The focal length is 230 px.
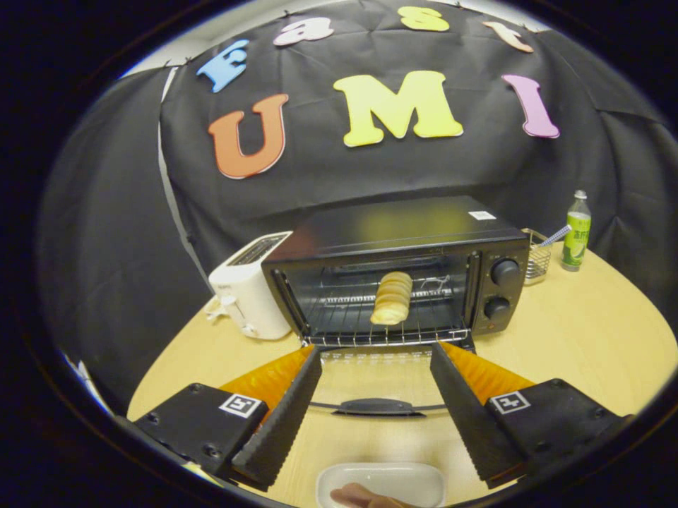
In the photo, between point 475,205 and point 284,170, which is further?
point 284,170

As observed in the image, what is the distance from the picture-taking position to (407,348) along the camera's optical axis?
0.308 m

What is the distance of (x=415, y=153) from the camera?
0.547m

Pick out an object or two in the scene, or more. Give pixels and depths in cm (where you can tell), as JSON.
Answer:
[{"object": "black toaster oven", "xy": [405, 233], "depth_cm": 26.5}, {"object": "small wire basket", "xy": [538, 258]}, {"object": "green bottle", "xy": [575, 233]}, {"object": "white slot toaster", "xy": [250, 286], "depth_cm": 32.6}, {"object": "round wooden table", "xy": [590, 338]}, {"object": "wire rack", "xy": [342, 321]}]

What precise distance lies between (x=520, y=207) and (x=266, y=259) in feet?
2.300

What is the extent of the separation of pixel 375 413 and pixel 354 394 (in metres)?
0.044

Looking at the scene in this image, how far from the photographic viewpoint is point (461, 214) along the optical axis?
0.956 ft

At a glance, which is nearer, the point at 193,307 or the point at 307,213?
the point at 307,213

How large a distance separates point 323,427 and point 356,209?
1.385 ft

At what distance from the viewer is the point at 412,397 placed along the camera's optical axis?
22.4 centimetres

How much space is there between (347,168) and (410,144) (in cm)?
19.1

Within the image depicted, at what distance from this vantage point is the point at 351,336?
31.5 centimetres

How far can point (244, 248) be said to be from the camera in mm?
454

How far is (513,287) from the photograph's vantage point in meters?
0.215

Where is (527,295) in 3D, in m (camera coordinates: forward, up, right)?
(0.324, -0.088, 0.354)

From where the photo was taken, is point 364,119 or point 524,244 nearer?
point 524,244

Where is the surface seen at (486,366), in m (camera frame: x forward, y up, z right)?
(0.088, -0.068, 0.074)

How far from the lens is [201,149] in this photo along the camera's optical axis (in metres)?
0.649
